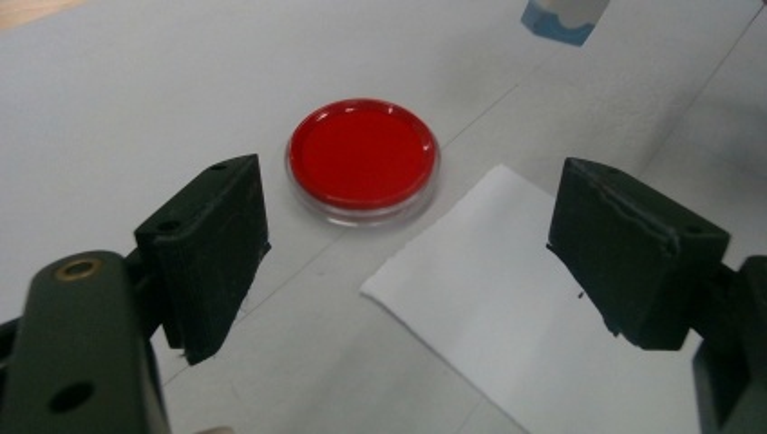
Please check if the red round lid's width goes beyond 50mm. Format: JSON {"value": true}
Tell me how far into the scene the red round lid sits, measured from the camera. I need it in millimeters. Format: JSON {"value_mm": 207}
